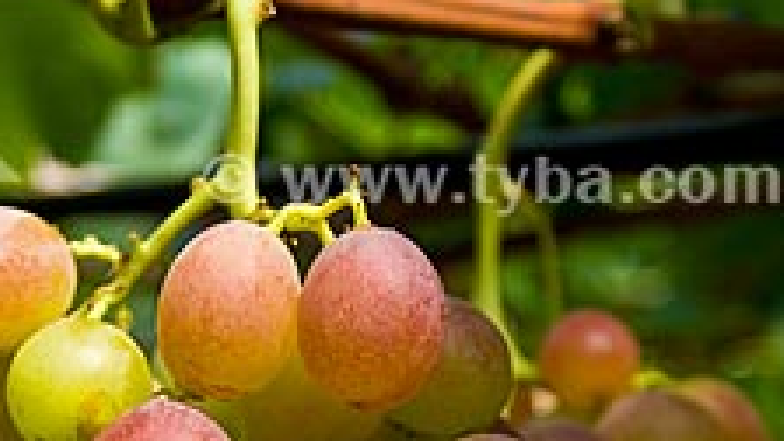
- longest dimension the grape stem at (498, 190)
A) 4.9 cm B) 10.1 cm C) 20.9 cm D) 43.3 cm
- A)
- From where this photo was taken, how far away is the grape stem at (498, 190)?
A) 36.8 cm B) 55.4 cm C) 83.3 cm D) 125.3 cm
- B)
